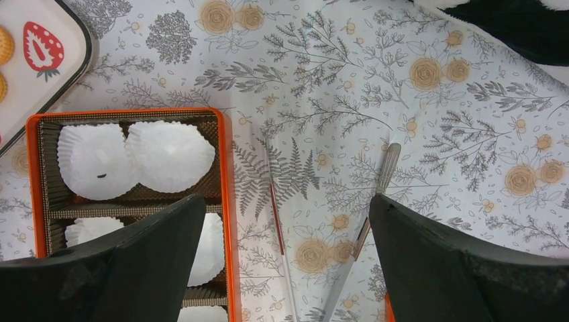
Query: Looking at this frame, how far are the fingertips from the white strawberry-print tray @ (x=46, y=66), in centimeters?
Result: 36.9 cm
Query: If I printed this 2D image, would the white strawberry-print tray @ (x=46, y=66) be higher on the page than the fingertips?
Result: yes
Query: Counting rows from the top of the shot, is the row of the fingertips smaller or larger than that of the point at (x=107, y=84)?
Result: larger
